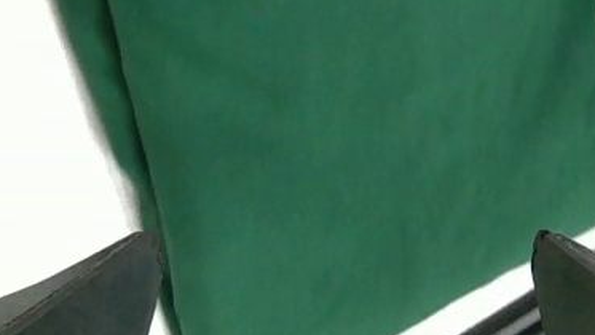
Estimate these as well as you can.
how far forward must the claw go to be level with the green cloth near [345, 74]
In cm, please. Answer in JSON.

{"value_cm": 11.7}

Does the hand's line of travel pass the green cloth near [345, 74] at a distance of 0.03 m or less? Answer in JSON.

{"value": false}

